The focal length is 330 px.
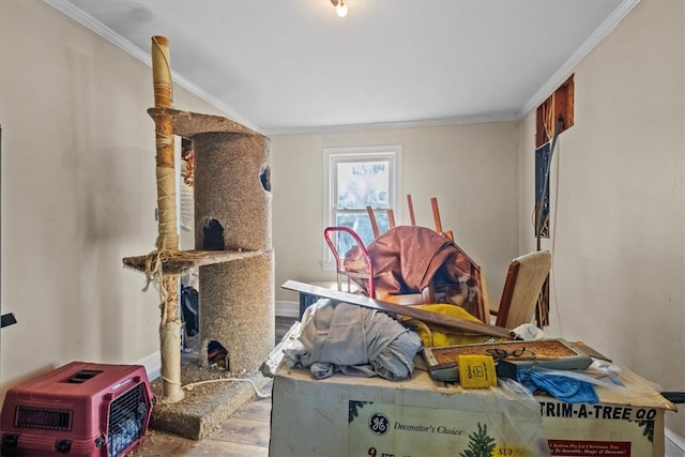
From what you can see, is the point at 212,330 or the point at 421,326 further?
the point at 212,330

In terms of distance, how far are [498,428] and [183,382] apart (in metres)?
1.86

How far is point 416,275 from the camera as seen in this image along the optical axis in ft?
7.65

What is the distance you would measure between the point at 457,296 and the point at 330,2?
1968mm

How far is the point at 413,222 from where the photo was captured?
10.6 feet

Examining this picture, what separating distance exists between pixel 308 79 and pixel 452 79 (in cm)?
115

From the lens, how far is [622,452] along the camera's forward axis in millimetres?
907

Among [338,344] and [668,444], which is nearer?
[338,344]

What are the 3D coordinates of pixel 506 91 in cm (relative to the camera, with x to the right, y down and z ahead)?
(144, -120, 288)

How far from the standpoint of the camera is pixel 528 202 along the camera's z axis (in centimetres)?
324

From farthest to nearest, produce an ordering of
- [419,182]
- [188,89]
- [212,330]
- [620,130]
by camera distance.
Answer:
1. [419,182]
2. [188,89]
3. [212,330]
4. [620,130]

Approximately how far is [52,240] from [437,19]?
2.38 metres

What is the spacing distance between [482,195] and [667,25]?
2190 millimetres

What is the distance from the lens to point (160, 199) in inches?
71.8

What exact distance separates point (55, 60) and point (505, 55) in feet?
8.81

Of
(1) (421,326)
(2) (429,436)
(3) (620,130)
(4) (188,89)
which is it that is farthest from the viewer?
(4) (188,89)

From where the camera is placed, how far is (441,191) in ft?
12.0

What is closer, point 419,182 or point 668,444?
point 668,444

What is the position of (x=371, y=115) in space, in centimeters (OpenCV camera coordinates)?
(31, -119, 347)

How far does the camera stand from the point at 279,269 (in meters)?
4.08

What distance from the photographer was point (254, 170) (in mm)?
2273

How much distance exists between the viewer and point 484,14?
1.81 metres

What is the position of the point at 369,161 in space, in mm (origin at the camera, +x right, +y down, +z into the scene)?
(321, -792, 3879)
